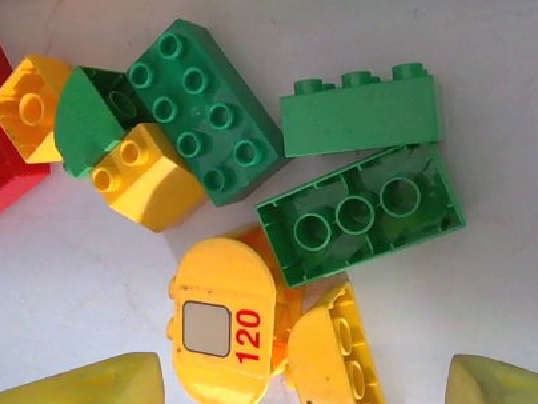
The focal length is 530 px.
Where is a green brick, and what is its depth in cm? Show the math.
Location: (388, 202)
Opposite edges: (271, 243), (449, 179)
Span in the image = sqrt((449 - 271)^2 + (243 - 179)^2) = 189 px
Real span ≈ 6.3 cm
Distance = focal length * real span / span in the image = 530 * 6.3 / 189 = 17.7 cm
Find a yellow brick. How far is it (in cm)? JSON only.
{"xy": [143, 179], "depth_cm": 18.9}
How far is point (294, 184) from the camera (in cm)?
20.0
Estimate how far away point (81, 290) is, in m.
0.240
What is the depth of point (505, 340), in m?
0.181
